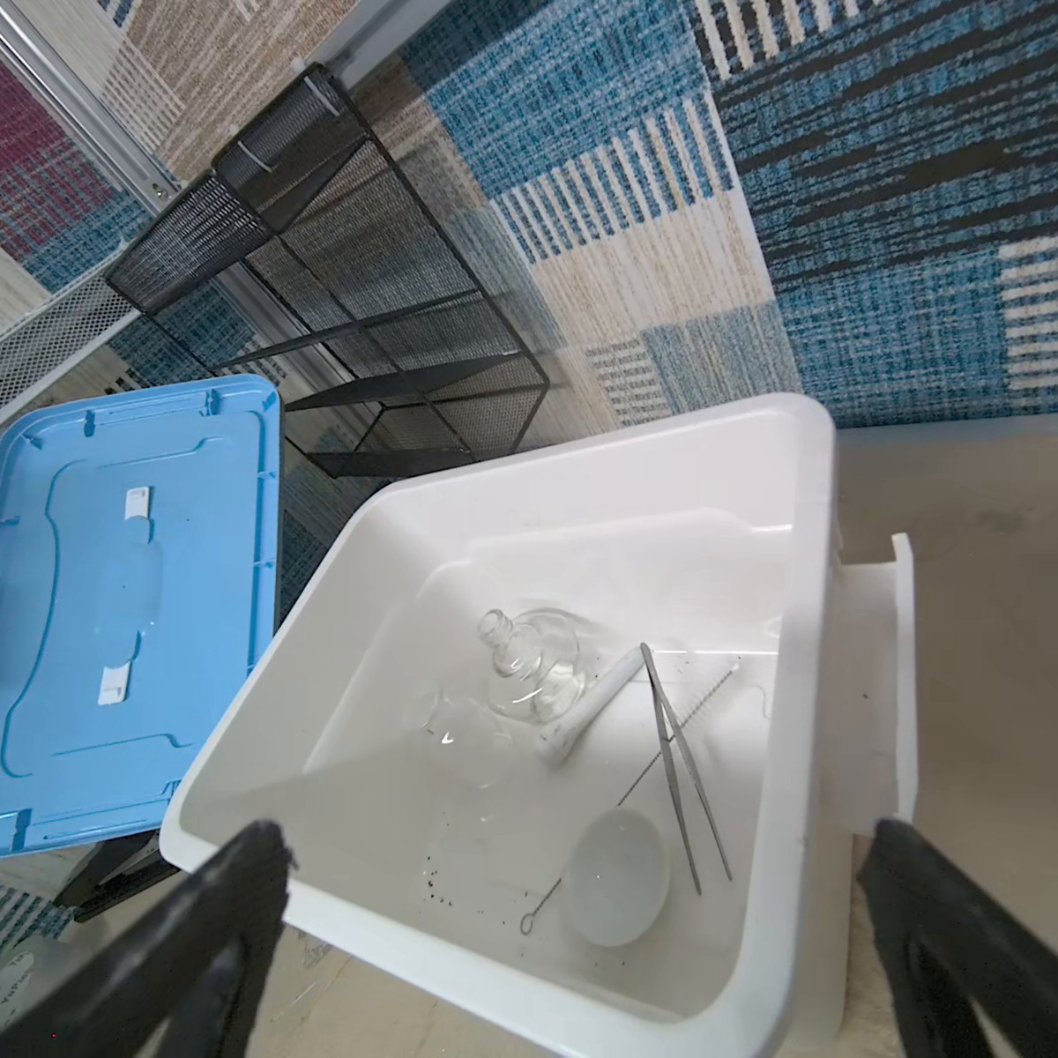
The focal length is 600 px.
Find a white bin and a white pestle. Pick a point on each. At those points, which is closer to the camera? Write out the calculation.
White bin: at (666, 526), depth ≈ 34.6 cm
White pestle: at (555, 740), depth ≈ 40.9 cm
Compare the depths: 34.6 < 40.9
Closer to the camera: white bin
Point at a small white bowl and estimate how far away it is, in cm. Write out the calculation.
Position in the image: (619, 865)
Edge pixels: (570, 855), (664, 902)
Size in pixels = √((664 - 570)² + (902 - 855)²) = 105 px
True size ≈ 6.1 cm
Distance = focal length · true size / size in pixels = 600 · 6.1 / 105 = 34.9 cm
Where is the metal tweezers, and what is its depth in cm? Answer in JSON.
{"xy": [660, 699], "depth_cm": 39.9}
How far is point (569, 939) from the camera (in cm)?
33.8
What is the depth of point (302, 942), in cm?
43.4
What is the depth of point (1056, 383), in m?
0.404
